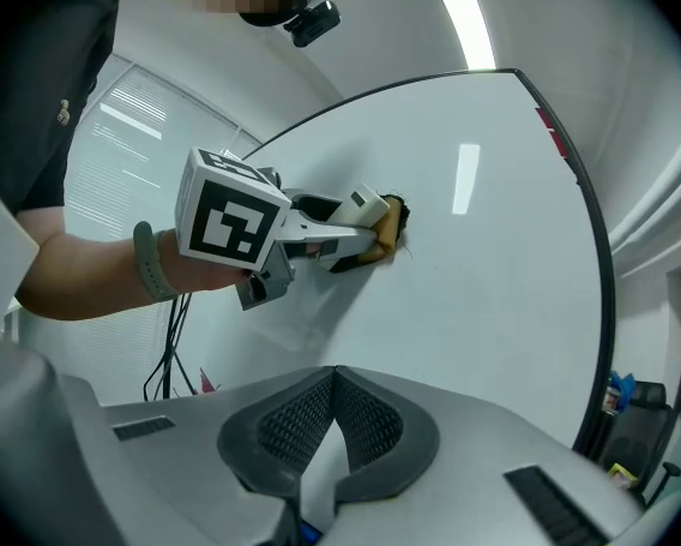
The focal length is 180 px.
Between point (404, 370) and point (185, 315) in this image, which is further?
point (185, 315)

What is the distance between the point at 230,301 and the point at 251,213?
36.2cm

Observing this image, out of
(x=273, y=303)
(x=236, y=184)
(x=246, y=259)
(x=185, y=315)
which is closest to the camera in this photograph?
(x=236, y=184)

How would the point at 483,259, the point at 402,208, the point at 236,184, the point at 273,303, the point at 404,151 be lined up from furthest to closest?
the point at 273,303, the point at 404,151, the point at 402,208, the point at 483,259, the point at 236,184

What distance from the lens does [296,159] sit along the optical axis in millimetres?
409

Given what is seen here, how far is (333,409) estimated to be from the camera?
94mm

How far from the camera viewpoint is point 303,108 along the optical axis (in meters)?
1.518

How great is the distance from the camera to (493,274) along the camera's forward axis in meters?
0.149

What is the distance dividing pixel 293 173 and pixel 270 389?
445 mm

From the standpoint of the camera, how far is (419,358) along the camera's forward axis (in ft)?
0.546

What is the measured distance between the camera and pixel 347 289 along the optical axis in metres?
0.233

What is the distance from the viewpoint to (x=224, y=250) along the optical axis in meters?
0.116

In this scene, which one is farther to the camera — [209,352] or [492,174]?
[209,352]

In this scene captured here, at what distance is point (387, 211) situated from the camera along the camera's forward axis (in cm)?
19.6

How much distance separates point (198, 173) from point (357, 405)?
5.87 inches

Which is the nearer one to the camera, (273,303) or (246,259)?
(246,259)

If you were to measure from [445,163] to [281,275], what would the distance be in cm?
25.4

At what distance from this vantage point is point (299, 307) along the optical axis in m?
0.270

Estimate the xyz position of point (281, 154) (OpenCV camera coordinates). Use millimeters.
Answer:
(-177, -354, 468)

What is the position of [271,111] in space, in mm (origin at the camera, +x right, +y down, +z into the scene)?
(-643, -1502, 1283)

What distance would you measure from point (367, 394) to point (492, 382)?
14.6cm

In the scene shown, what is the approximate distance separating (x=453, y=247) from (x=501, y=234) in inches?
2.18

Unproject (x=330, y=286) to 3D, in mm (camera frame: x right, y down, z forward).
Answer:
(-14, 18, 249)
